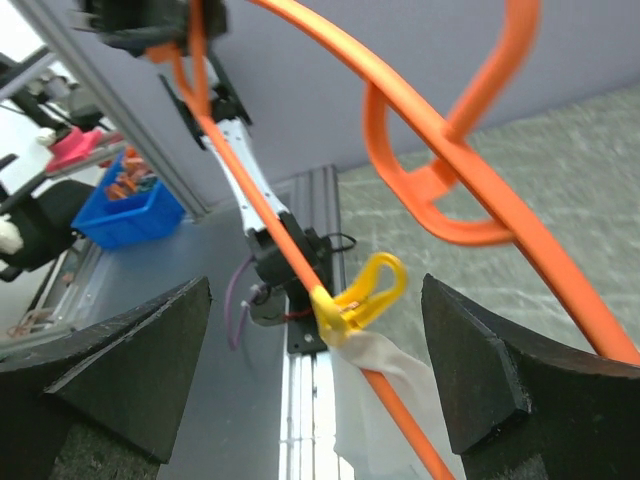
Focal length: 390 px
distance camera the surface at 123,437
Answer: About 9 cm
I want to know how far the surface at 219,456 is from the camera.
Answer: About 48 cm
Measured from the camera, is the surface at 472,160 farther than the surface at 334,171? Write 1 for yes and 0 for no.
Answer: 0
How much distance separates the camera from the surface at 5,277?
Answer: About 165 cm
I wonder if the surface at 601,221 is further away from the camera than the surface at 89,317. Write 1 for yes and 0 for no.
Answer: 0
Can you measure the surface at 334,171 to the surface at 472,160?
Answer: About 69 cm
